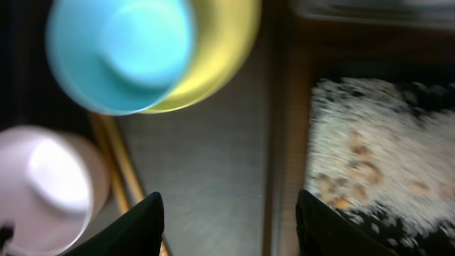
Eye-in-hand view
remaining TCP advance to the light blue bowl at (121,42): 17 cm
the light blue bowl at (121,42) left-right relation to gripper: Left
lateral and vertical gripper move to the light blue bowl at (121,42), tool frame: 11 cm left; 5 cm up
